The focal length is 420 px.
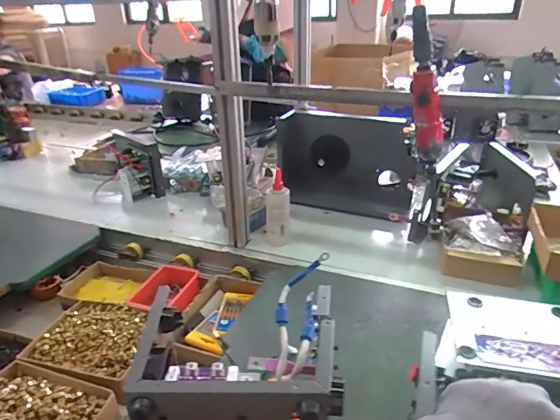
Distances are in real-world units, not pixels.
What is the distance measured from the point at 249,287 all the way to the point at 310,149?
0.41 meters

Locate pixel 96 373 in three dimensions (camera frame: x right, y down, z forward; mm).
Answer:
(-300, 268, 680)

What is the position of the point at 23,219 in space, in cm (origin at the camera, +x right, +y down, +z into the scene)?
(-69.4, 2.7, 112.6)

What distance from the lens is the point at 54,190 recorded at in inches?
51.03

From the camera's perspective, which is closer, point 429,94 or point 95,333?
point 429,94

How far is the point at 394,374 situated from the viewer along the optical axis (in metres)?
0.62

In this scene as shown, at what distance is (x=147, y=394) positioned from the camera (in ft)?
1.37

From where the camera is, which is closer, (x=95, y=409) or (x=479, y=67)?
(x=95, y=409)

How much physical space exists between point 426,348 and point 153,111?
2.07 metres

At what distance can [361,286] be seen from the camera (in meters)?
0.82

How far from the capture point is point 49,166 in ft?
4.95

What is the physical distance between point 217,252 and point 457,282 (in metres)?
0.53

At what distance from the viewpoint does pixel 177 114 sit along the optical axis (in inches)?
80.40

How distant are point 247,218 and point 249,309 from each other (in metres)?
0.26

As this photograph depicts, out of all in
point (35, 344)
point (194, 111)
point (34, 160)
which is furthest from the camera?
point (194, 111)

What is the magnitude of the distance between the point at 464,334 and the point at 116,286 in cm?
71.8

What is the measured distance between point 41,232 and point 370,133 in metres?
0.88

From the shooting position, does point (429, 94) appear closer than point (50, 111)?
Yes

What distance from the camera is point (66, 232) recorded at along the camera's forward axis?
3.521 ft

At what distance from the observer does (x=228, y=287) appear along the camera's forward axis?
885mm

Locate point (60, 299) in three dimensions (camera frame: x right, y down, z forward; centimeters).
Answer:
(-46.9, 19.2, 88.7)

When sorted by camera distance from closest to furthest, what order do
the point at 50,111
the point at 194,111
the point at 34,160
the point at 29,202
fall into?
the point at 29,202, the point at 34,160, the point at 194,111, the point at 50,111

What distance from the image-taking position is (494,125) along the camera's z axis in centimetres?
156.5
